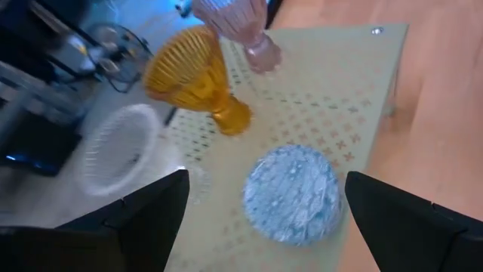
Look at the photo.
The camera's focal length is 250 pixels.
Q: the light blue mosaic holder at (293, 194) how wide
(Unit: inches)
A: about 2.4 inches
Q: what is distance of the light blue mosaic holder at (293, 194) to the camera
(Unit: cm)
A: about 15.0 centimeters
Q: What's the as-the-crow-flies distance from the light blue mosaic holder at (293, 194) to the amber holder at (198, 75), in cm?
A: about 10.6 centimeters
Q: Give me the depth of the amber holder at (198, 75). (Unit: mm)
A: about 178 millimeters
